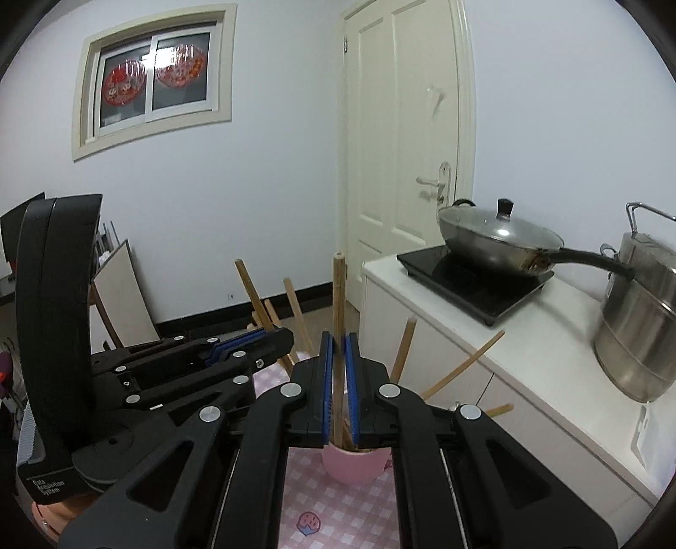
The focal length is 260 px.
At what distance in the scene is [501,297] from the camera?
1.358ft

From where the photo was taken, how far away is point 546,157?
1.638ft

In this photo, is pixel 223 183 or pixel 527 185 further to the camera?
pixel 223 183

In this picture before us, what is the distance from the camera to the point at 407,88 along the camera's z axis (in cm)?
88.7

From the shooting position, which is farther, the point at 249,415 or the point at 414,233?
the point at 414,233

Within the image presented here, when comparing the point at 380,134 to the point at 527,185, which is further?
the point at 380,134

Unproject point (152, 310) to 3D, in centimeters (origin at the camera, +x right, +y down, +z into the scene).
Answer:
(-117.7, 22.3, 136.2)

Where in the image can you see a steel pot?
(638, 321)

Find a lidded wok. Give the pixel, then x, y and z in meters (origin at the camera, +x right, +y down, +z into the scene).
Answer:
[494, 241], at (0.282, -0.061, 0.402)

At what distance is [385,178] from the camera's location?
120.0 cm

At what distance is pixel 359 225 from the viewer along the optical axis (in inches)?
59.46

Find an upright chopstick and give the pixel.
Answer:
(338, 296)

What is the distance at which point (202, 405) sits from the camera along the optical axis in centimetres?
8.1

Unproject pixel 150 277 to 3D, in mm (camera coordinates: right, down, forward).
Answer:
(-1120, 11, 1289)

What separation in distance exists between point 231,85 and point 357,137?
2.577 feet

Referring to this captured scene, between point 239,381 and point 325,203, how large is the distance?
63.00 inches

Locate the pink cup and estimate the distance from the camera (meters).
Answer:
[355, 467], 0.202 meters

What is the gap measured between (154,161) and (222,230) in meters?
0.593

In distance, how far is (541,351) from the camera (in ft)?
1.064

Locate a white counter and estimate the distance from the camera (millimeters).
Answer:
(549, 338), 347 millimeters

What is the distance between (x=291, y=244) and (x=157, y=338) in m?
1.069

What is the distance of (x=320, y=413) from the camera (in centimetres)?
7.0
